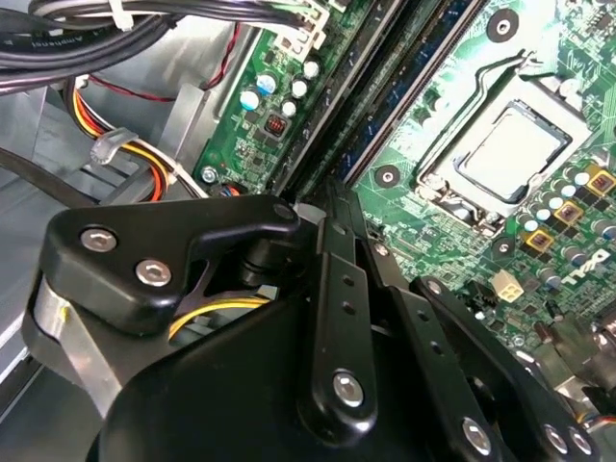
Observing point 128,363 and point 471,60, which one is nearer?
point 128,363

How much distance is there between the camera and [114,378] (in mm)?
64

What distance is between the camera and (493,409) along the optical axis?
0.313 ft

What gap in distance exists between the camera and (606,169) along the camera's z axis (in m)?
0.174

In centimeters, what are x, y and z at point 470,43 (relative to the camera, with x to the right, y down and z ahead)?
(6.5, -7.4, 15.1)

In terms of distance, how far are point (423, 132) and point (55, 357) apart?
155mm

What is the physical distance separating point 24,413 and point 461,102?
0.229 meters

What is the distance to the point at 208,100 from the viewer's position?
175 mm

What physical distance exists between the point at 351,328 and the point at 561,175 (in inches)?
6.00

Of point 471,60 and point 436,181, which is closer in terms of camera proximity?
point 471,60

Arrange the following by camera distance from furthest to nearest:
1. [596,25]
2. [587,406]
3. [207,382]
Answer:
[587,406], [596,25], [207,382]

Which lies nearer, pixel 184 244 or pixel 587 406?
pixel 184 244

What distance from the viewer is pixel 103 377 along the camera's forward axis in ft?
0.217

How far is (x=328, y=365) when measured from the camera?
6.7cm

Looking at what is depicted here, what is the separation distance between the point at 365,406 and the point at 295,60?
0.130 metres

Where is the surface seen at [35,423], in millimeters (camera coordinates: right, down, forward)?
(-116, 84, 161)

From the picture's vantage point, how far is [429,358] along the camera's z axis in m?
0.081

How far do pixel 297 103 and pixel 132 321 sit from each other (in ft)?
0.376

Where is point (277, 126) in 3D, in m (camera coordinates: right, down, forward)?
(-0.013, -0.044, 0.164)

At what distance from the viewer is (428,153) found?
0.175 m

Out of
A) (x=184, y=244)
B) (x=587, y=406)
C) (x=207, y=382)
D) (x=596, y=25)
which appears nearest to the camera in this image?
(x=207, y=382)

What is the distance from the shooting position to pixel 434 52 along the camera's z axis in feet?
0.477

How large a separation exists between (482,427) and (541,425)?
0.023 m
